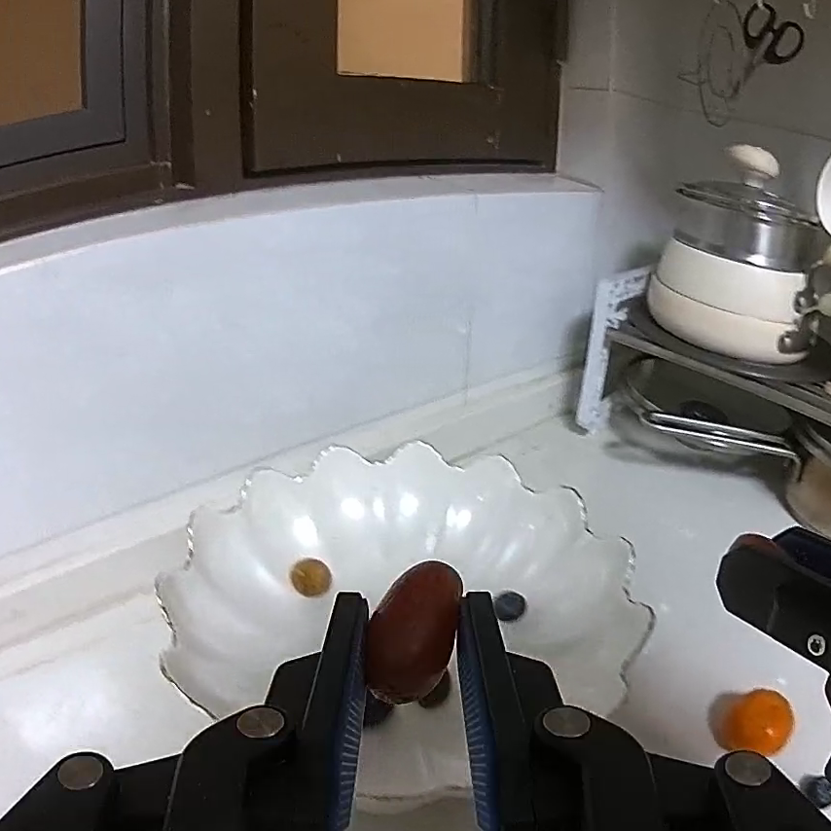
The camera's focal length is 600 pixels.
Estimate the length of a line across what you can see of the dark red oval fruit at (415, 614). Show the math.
Real span ~ 3.0 cm
Opposite edges: (397, 703), (426, 561)
Apparent span = sqrt((426 - 397)**2 + (703 - 561)**2) = 145 px
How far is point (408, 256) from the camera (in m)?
0.45
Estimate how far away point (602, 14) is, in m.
0.46
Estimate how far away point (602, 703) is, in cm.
26.4
